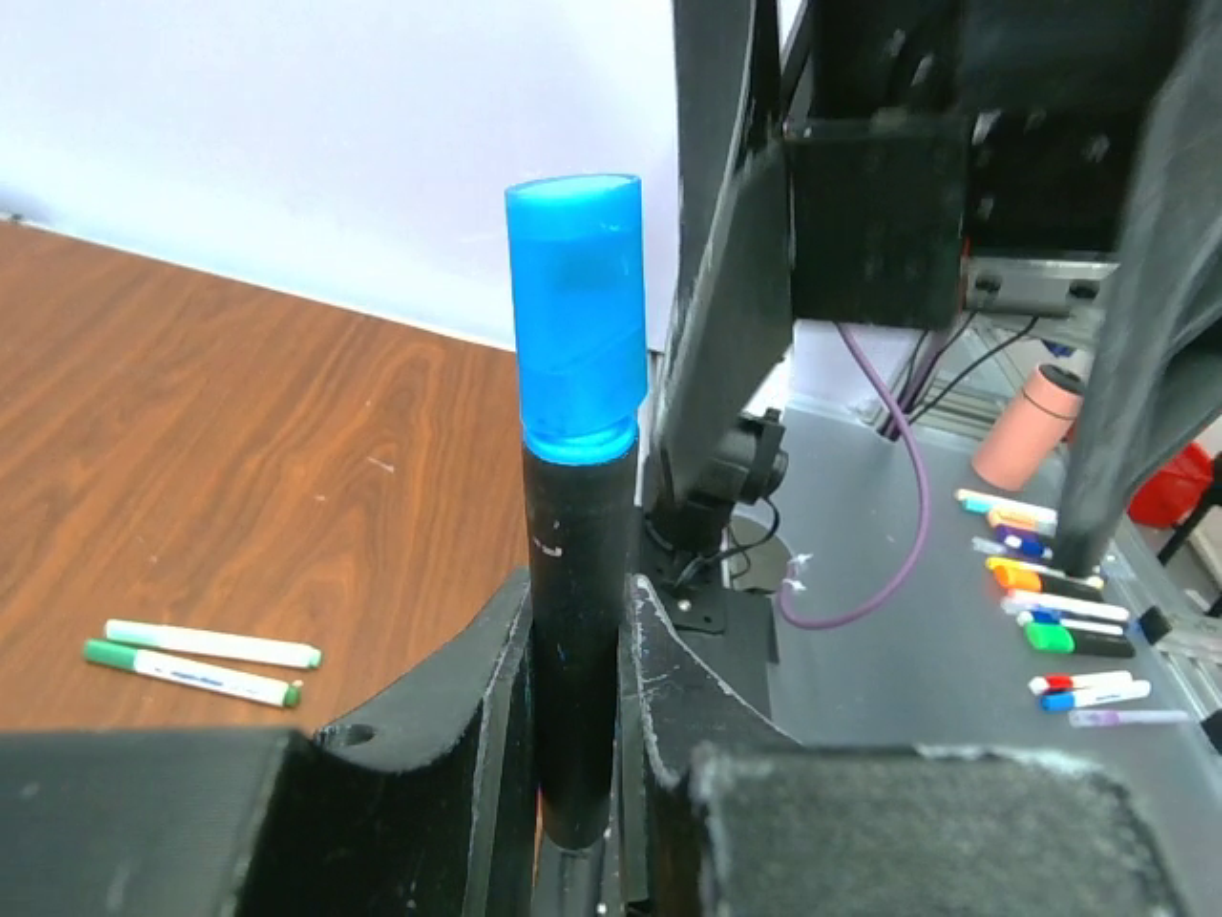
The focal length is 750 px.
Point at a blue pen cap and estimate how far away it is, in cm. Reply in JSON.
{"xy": [575, 228], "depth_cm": 9.0}
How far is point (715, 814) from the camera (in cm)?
3.8
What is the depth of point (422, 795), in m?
0.060
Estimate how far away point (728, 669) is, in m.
0.541
